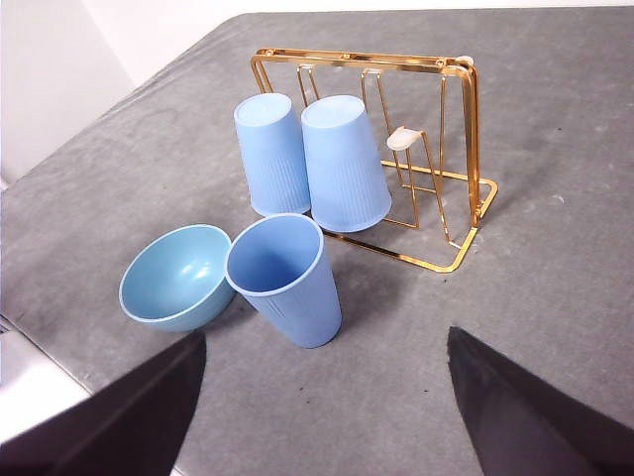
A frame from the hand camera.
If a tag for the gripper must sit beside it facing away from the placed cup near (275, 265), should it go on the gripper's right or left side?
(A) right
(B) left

A

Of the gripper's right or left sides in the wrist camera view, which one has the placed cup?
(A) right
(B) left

B

